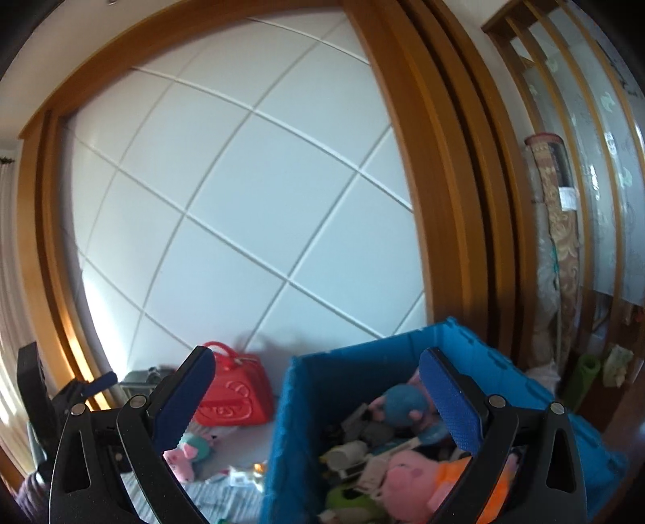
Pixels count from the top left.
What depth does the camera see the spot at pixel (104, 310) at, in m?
0.775 m

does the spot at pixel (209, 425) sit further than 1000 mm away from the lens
Nope

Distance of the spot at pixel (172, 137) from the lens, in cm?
68.3 cm

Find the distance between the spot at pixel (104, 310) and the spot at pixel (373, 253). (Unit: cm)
112.4 cm

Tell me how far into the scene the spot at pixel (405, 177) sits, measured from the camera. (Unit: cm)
74.9 cm

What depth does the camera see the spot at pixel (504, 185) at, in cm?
61.0 cm

